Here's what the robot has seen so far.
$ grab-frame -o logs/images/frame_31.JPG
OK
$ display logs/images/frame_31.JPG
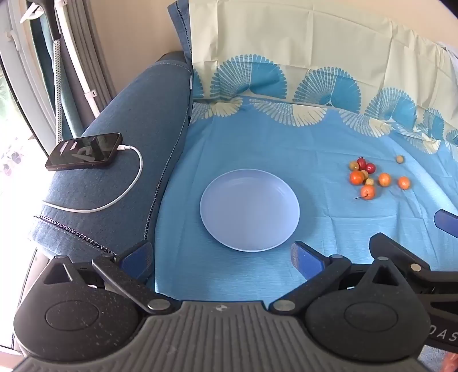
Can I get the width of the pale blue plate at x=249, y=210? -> Approx. 7.9 in.
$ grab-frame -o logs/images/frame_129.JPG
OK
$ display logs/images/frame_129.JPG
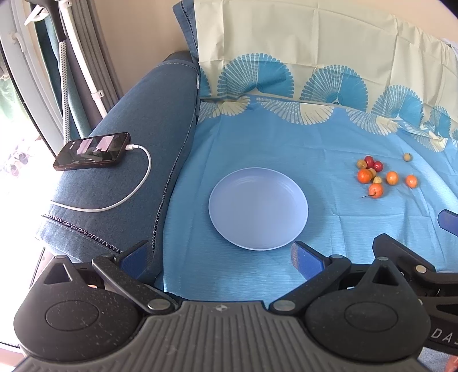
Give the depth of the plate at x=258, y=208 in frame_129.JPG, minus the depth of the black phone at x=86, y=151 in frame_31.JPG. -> 4.6 in.
